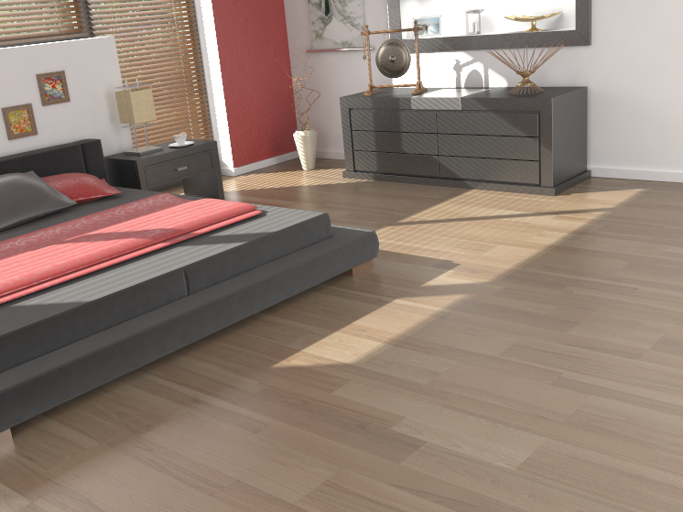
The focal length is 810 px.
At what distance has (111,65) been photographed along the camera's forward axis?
5.57 metres

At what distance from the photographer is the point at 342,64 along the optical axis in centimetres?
666

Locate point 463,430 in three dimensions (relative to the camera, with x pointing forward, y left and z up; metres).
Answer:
(2.50, -0.38, -0.54)

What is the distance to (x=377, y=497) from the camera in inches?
86.7

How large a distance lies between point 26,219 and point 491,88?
3.21 metres

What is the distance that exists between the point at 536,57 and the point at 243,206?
259cm

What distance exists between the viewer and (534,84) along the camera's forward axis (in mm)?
5332

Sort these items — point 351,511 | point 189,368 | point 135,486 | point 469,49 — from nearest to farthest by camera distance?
point 351,511 → point 135,486 → point 189,368 → point 469,49

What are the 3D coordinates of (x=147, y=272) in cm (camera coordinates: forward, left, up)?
(331, 79, -7)

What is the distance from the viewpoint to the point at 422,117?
562 centimetres

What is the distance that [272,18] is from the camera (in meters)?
6.79

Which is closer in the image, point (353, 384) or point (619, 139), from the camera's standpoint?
point (353, 384)

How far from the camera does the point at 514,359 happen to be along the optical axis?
295cm

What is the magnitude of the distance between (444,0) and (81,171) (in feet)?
9.72

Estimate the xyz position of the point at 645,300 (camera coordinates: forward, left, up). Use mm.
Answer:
(3363, -1255, -185)

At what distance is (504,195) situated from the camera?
5249 millimetres

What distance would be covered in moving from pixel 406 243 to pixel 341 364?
1.53 m

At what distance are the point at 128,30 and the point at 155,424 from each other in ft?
13.2

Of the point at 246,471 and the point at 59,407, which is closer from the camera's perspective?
the point at 246,471

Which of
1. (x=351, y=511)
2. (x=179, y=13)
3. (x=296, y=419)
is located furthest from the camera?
(x=179, y=13)

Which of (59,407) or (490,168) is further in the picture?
(490,168)

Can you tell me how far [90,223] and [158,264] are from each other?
86 cm

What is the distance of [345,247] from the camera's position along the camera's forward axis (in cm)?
388
